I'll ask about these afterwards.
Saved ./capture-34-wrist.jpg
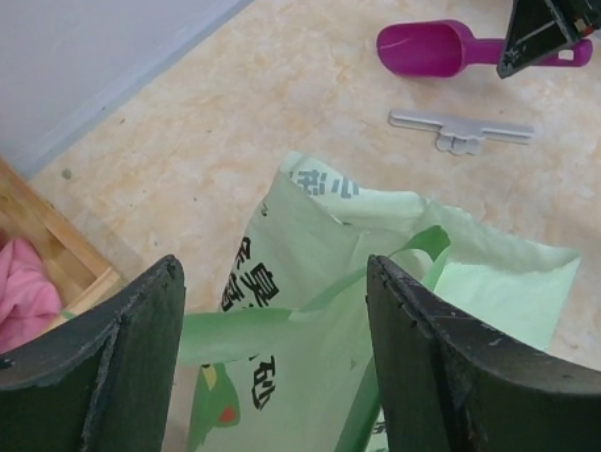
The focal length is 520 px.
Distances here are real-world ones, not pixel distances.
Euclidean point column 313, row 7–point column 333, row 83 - 13.6 cm
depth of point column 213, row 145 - 56.2 cm
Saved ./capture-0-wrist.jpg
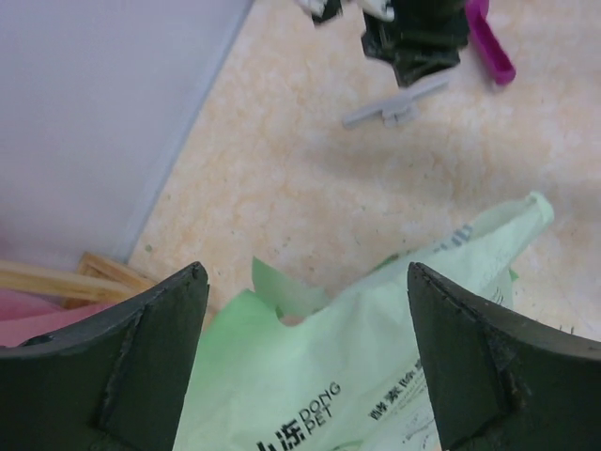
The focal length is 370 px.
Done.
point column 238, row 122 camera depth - 59.4 cm
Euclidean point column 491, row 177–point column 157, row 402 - 43.9 cm
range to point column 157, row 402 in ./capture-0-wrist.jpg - 9.8 cm
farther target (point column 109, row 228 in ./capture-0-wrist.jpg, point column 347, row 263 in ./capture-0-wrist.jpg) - point column 109, row 228 in ./capture-0-wrist.jpg
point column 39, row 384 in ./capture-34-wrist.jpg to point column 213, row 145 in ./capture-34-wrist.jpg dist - 51.6 cm
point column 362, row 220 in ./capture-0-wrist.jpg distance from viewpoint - 47.4 cm
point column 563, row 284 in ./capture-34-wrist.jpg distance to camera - 24.5 cm
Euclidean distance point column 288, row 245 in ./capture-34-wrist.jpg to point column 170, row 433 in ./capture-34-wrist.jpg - 26.5 cm
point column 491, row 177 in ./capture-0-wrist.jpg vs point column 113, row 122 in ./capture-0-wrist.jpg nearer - point column 491, row 177 in ./capture-0-wrist.jpg
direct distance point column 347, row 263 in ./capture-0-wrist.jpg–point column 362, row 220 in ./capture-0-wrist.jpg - 5.8 cm
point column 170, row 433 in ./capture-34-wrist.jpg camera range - 42.8 cm
